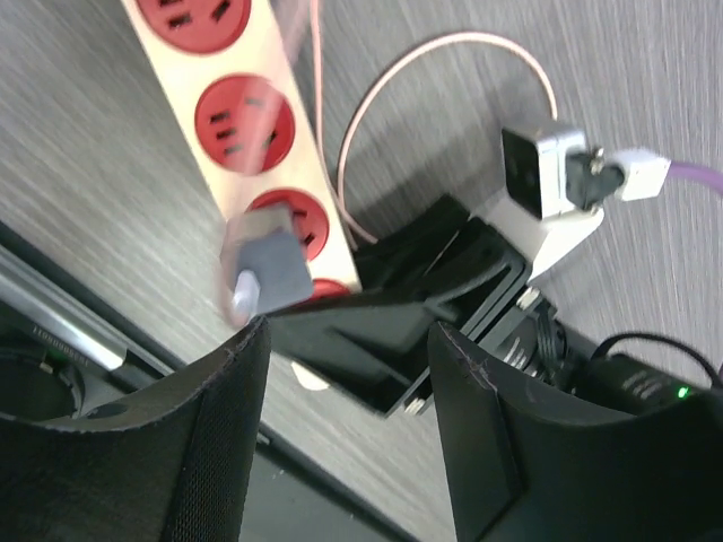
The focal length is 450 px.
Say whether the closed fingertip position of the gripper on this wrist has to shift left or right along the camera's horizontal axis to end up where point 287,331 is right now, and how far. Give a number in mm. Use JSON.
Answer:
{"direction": "left", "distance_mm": 30}

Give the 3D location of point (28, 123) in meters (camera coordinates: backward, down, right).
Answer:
(-0.178, -0.061, -0.135)

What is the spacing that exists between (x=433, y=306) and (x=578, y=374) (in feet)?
0.320

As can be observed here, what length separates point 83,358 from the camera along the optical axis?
0.236 m

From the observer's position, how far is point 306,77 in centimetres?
20.3

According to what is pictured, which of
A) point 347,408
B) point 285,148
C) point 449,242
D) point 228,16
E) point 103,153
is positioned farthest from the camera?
point 347,408

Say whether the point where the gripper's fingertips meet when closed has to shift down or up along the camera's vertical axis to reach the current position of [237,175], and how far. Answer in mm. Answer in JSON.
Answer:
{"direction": "up", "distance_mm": 55}

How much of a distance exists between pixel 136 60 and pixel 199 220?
7.4 cm

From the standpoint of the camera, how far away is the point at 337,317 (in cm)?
19.6

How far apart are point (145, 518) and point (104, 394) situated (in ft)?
0.714

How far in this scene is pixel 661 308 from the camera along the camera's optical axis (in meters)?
0.393

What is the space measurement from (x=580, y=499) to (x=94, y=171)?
214mm

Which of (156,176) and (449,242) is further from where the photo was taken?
(449,242)

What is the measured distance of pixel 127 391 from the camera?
25.2 cm

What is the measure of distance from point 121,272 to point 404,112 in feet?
0.539

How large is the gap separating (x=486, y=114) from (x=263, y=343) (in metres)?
0.180

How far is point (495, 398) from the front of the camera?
0.082m

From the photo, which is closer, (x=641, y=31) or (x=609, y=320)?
(x=641, y=31)

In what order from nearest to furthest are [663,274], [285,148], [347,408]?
[285,148] < [347,408] < [663,274]

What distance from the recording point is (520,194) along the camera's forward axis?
0.219m

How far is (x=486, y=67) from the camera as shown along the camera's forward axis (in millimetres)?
228

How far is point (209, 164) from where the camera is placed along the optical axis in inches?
6.49

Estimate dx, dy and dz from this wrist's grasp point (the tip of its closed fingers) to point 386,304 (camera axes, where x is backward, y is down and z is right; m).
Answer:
(-0.044, -0.005, 0.014)

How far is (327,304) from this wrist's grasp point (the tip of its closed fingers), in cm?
5.0

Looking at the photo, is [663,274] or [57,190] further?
[663,274]

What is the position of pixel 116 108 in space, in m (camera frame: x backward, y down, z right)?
(-0.185, -0.069, -0.104)

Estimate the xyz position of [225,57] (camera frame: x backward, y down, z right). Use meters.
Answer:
(-0.145, -0.072, -0.045)
